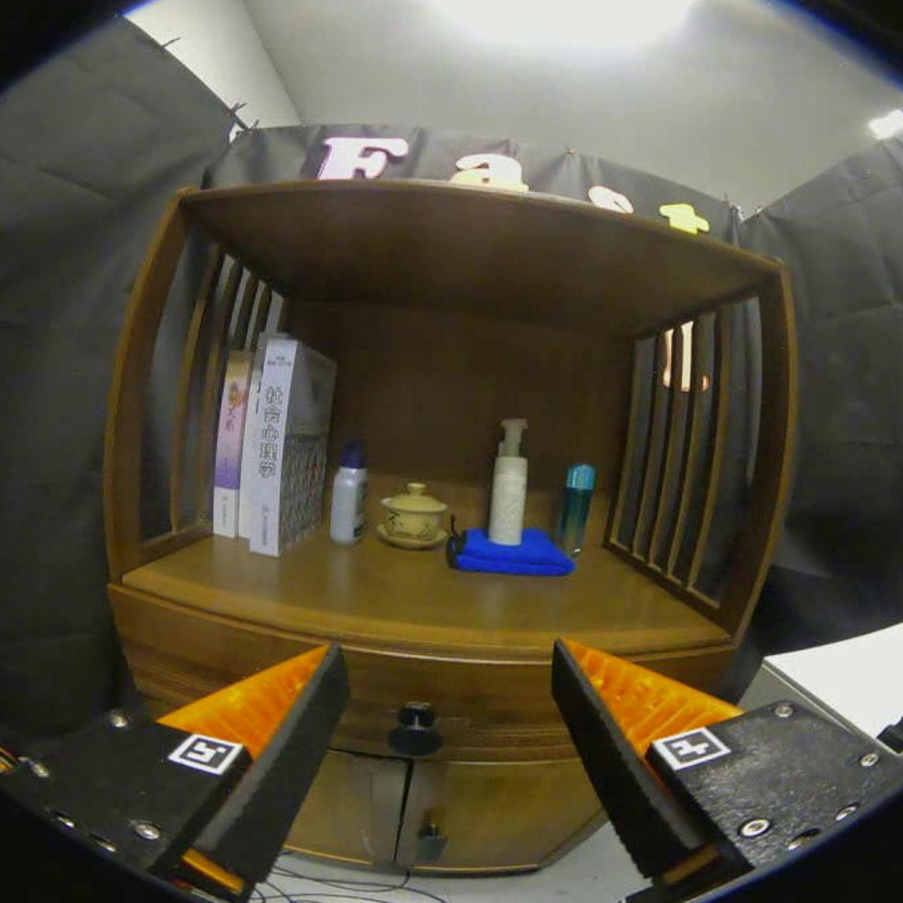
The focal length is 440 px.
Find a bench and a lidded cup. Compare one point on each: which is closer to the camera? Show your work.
Bench: at (405, 598), depth ≈ 36.8 cm
Lidded cup: at (412, 514), depth ≈ 50.3 cm
Comparison: 36.8 < 50.3
Closer: bench
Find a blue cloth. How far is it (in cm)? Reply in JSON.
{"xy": [512, 554], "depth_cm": 47.5}
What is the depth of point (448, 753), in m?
0.278
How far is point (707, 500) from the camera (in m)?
0.390
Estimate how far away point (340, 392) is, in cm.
61.2
